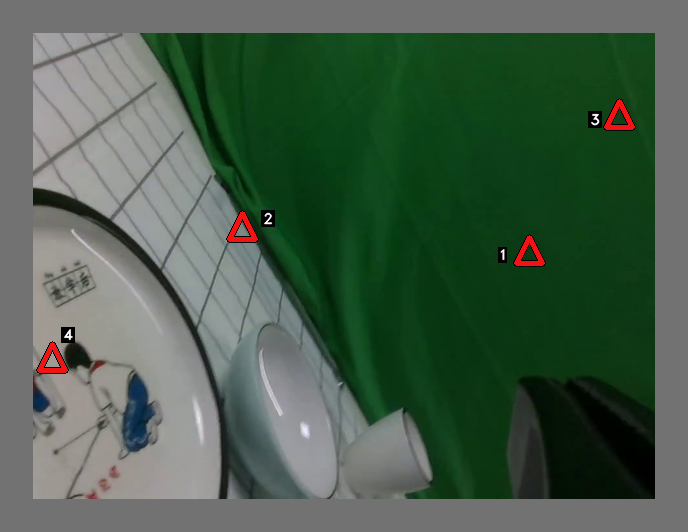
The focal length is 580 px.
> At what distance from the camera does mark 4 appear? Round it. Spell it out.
ten inches
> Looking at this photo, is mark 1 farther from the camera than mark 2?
yep
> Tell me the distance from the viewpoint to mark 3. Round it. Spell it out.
twenty-five inches
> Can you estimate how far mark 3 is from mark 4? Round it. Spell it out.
twenty-four inches
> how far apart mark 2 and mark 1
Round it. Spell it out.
thirteen inches
